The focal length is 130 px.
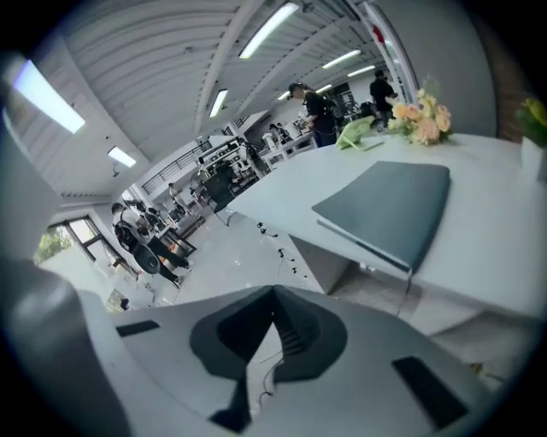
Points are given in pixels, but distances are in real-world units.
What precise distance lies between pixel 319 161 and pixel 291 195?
245 mm

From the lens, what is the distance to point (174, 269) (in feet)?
7.872

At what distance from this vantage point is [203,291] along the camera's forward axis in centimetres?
141.2

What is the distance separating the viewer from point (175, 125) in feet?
8.385

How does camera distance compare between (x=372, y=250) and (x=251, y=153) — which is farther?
(x=251, y=153)

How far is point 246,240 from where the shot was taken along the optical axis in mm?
1841

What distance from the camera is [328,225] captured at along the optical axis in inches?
7.77

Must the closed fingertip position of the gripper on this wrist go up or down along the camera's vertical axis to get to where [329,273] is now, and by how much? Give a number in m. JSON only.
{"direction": "down", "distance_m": 0.252}

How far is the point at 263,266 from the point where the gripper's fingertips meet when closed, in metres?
1.236

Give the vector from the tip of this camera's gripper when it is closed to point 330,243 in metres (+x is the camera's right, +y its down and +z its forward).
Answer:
(0.087, -0.019, 0.067)

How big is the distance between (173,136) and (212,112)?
1.474 m

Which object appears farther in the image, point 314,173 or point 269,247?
point 269,247

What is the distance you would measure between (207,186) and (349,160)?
2.809m

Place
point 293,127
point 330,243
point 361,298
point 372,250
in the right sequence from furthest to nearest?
point 293,127 > point 361,298 > point 330,243 > point 372,250

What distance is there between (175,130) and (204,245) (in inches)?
135.73

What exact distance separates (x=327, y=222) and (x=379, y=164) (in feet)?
0.695

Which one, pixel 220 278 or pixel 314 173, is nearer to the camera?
pixel 314 173

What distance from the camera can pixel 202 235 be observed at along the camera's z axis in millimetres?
3110

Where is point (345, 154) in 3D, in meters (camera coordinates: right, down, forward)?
(0.262, -0.237, 0.409)

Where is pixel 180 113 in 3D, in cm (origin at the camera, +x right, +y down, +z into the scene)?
(-235.1, -267.5, 229.1)

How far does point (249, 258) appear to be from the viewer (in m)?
1.492

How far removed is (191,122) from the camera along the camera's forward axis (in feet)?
9.694

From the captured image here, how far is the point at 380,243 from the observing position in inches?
4.72

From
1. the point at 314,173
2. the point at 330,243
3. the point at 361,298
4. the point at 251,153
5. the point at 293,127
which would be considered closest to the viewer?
the point at 330,243

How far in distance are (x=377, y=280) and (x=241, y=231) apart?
1.935m

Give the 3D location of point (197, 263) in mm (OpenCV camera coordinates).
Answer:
(-1375, 791, 2080)

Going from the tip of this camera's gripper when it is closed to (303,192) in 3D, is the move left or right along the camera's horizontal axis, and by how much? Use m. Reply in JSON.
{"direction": "right", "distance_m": 0.087}
